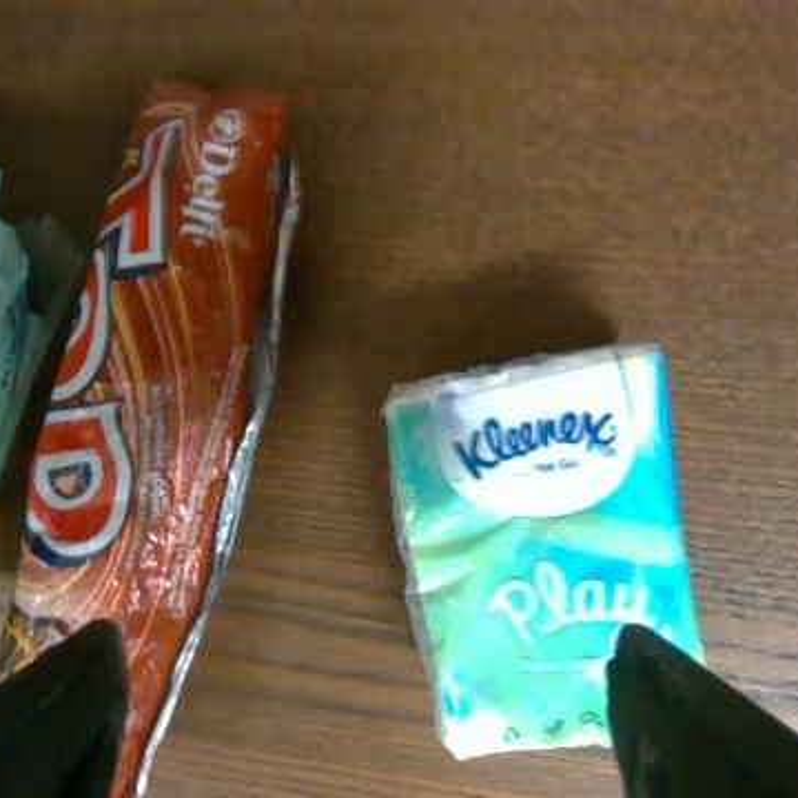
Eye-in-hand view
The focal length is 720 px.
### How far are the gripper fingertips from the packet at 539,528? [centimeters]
4.9 centimeters

